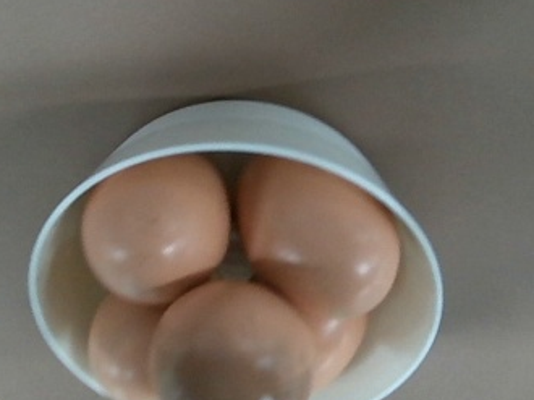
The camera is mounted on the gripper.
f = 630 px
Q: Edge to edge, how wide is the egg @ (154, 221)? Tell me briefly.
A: Best guess: 0.040 meters.
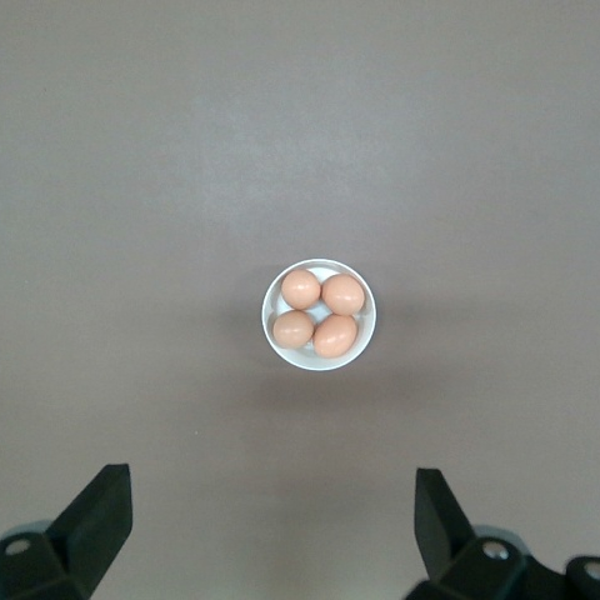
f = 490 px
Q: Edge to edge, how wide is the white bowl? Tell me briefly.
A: Best guess: 0.122 meters.
